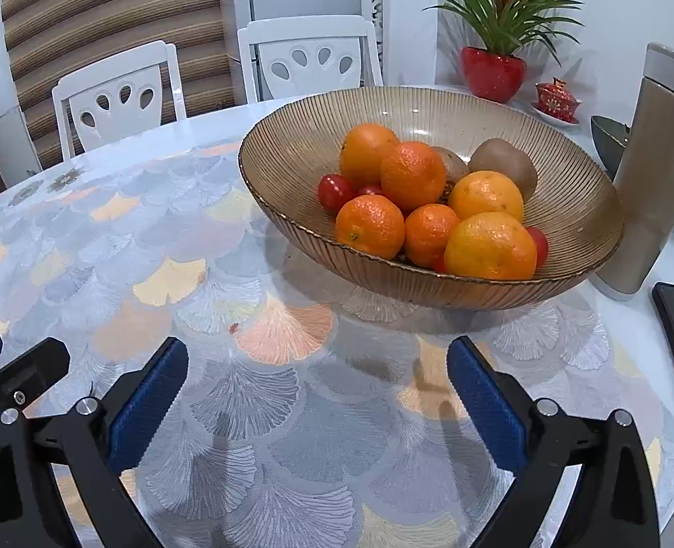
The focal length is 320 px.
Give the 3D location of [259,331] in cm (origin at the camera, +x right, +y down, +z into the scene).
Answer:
(-4.3, 3.3, 17.4)

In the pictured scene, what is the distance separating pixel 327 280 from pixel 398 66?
2.678ft

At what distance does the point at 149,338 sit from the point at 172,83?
2.335ft

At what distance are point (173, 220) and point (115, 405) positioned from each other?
8.66 inches

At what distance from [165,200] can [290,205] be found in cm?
14.7

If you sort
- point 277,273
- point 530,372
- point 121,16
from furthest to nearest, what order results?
point 121,16, point 277,273, point 530,372

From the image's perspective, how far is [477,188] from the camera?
0.609 feet

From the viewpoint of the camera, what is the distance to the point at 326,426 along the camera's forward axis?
13.6cm

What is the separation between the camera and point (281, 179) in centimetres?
22.5

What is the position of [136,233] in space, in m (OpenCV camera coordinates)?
(-0.174, -0.033, 0.237)

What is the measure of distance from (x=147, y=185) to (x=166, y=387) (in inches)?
11.28

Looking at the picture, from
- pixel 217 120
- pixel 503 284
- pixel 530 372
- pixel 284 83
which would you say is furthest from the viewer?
pixel 284 83

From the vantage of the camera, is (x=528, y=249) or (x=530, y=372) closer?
(x=528, y=249)

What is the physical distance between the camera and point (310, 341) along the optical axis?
0.17 m

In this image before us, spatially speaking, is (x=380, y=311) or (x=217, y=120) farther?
(x=217, y=120)

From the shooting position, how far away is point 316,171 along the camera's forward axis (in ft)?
0.85

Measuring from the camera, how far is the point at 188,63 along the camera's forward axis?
1273 mm

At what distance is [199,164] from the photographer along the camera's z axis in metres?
0.31

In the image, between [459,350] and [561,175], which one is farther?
[561,175]

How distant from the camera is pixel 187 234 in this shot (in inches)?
9.23

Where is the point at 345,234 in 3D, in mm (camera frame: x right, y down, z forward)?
(5, -23, 183)

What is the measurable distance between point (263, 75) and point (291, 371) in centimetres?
75.6

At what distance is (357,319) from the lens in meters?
0.18
